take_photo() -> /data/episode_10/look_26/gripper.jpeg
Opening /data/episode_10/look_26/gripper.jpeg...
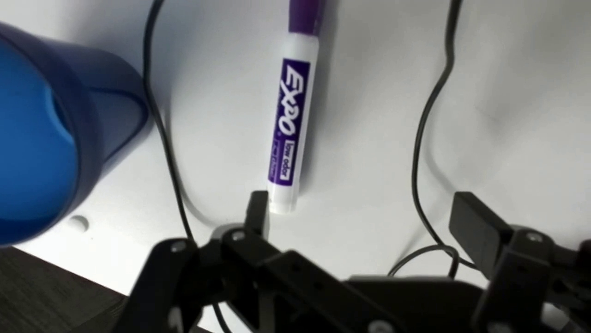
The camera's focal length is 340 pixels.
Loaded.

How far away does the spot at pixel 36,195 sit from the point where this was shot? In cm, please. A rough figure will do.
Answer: ~14 cm
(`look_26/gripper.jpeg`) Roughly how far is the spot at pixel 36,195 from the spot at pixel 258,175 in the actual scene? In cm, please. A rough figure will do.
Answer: ~10 cm
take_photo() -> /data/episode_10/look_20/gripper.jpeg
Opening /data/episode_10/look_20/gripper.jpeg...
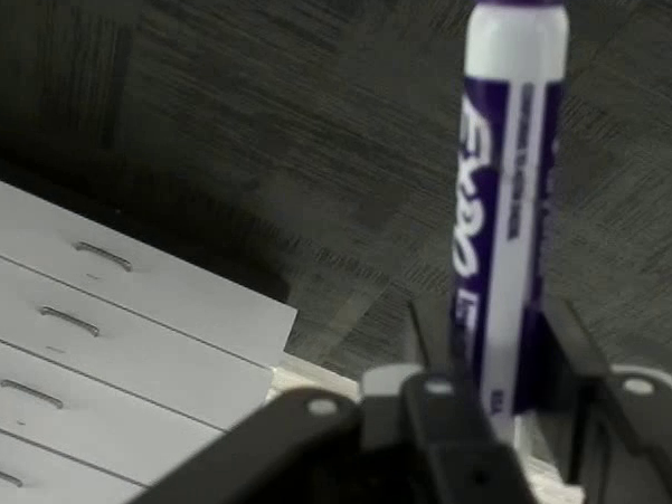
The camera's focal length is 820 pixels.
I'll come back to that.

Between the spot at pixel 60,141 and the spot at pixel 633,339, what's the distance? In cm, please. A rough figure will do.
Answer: ~115 cm
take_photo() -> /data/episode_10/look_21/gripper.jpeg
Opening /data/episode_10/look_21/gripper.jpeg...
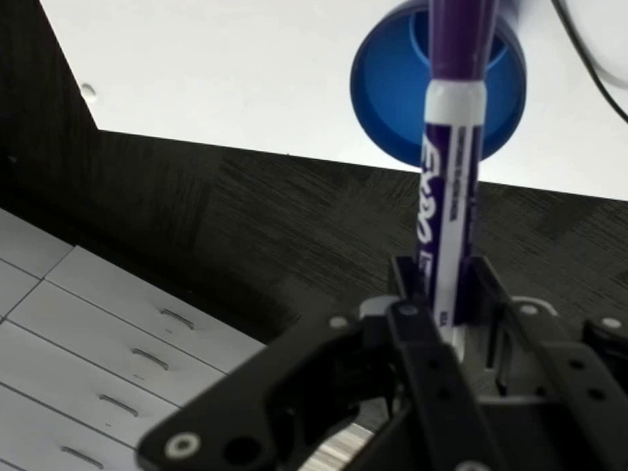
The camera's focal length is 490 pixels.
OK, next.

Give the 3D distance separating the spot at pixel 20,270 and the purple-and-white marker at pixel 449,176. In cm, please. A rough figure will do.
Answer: ~161 cm
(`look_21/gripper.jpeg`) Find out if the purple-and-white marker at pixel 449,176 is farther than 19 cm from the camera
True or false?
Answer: false
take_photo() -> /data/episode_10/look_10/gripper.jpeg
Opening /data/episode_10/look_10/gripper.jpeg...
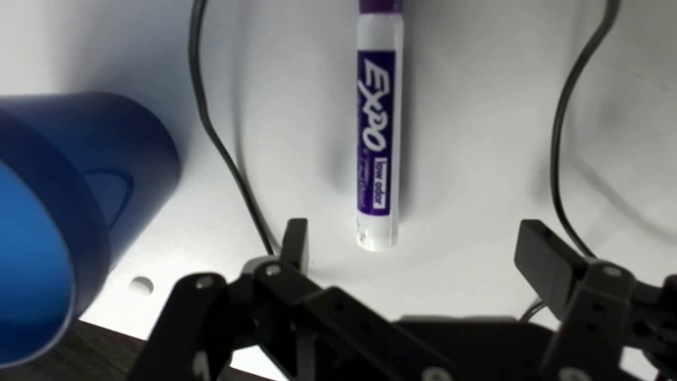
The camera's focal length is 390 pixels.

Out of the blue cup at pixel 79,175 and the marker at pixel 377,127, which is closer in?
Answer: the blue cup
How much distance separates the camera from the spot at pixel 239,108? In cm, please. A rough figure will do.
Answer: ~17 cm
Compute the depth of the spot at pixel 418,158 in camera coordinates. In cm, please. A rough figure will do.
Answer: ~17 cm
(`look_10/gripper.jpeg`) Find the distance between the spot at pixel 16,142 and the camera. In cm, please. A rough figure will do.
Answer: ~9 cm
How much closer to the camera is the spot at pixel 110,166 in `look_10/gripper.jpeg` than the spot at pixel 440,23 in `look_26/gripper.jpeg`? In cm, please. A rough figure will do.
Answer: 6 cm
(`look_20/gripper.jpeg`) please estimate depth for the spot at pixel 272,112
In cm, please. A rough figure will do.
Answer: ~133 cm
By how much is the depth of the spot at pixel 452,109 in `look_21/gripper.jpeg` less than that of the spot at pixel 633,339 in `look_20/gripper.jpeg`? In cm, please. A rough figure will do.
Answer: 142 cm
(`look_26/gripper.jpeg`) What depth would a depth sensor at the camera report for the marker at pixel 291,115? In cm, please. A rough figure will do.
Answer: ~17 cm
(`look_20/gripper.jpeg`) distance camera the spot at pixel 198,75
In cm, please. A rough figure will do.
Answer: ~132 cm
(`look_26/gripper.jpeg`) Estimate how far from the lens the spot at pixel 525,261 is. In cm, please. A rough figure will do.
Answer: ~10 cm
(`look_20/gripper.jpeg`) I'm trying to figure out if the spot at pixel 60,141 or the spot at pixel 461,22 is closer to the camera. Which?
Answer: the spot at pixel 461,22
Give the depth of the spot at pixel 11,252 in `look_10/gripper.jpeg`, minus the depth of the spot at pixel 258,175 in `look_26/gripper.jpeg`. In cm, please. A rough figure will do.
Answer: -7 cm
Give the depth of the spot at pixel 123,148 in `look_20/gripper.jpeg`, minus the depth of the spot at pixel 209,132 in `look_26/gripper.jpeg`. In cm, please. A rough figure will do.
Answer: 133 cm
